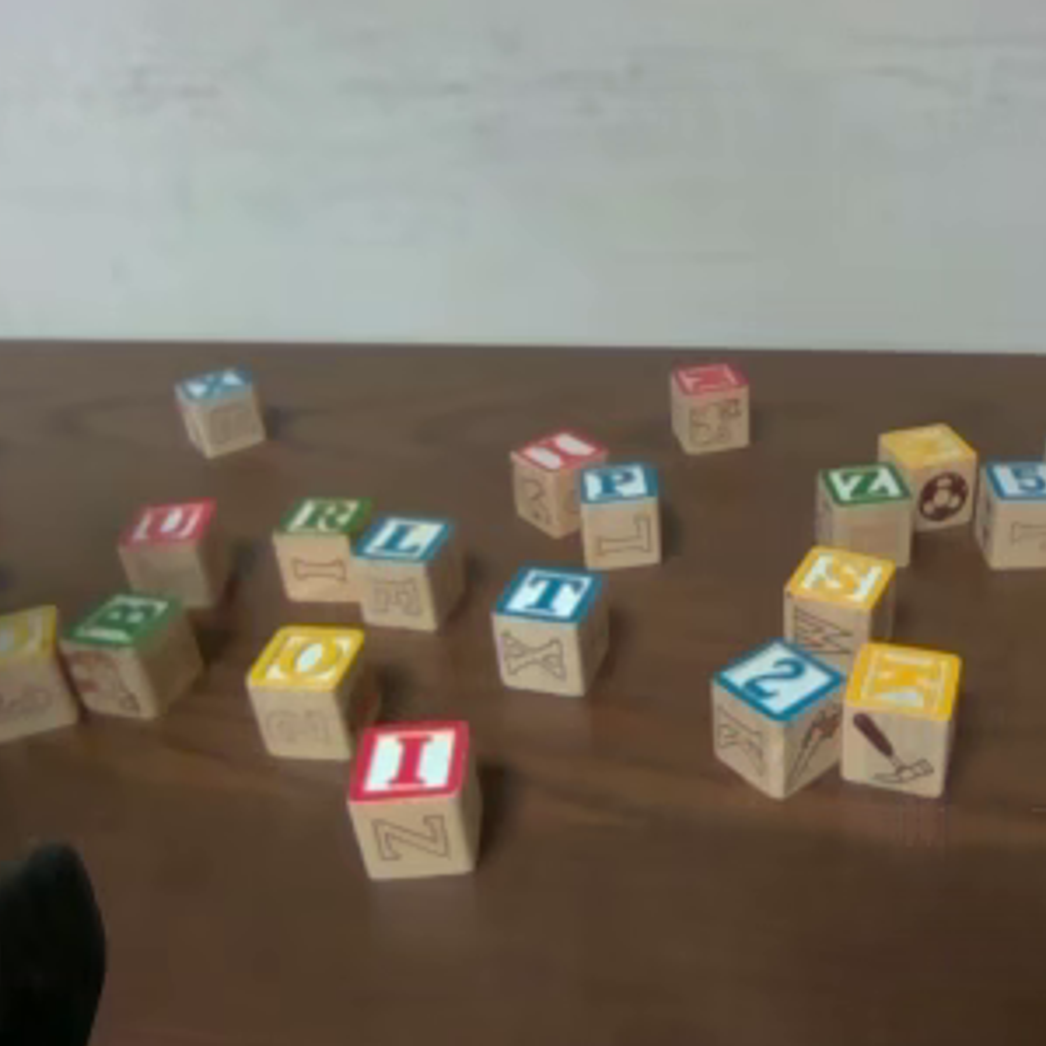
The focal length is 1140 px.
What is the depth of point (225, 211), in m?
0.63
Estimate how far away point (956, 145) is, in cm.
54.7
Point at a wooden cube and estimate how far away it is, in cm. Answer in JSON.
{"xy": [411, 799], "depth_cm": 29.6}
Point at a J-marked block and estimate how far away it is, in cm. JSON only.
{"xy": [778, 694], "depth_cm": 32.3}
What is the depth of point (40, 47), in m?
0.60
